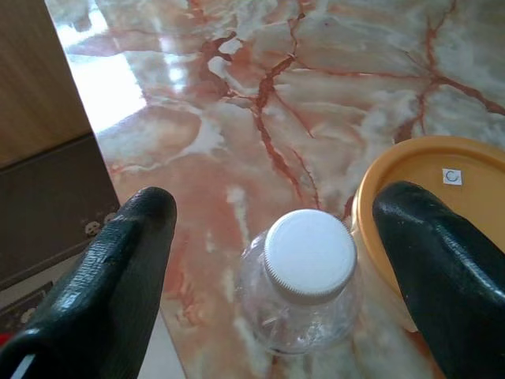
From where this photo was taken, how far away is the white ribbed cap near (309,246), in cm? ~9.5 centimeters
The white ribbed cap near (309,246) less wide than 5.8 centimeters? Yes
